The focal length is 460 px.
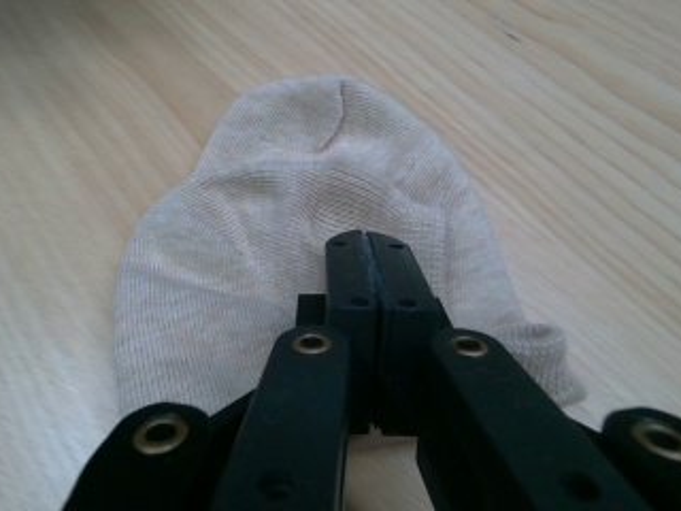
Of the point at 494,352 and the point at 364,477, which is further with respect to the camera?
the point at 364,477

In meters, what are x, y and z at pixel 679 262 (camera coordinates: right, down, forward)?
(0.090, 0.002, 0.125)

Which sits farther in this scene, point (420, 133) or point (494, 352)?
point (420, 133)

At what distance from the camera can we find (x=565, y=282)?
0.12 m

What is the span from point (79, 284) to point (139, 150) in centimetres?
4.6

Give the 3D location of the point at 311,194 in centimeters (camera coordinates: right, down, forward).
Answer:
(-0.7, -1.4, 11.0)

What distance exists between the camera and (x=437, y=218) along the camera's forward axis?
10.8 cm

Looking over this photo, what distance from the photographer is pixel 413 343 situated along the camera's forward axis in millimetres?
77

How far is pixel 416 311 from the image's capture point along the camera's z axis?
0.251 ft

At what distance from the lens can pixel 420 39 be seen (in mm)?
171

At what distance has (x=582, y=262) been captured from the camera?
12.4cm

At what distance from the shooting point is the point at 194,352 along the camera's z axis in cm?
8.9

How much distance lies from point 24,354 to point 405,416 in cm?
8.9

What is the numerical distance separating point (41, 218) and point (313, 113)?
81 millimetres

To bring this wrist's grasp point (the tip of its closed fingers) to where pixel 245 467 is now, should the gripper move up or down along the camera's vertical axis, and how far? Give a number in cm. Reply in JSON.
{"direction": "down", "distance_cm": 1.6}

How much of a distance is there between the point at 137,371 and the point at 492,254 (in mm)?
78

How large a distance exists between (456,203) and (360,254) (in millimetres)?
33

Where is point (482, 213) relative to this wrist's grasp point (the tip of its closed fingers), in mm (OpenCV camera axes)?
(30, -17, 5)

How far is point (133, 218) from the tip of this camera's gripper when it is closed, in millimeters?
63

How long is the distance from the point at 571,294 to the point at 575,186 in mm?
37

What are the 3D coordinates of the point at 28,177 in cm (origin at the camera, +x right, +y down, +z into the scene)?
(-9.1, -2.3, 13.2)

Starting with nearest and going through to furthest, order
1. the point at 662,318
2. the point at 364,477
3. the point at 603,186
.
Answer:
the point at 364,477, the point at 662,318, the point at 603,186

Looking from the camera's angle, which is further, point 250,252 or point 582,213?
point 582,213

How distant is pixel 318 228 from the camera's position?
0.355 feet

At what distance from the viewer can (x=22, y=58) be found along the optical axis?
0.16m

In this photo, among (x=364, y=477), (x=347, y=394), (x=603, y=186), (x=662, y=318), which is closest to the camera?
(x=347, y=394)

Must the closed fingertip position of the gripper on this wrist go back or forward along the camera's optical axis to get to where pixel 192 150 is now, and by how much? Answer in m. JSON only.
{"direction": "forward", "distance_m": 0.026}
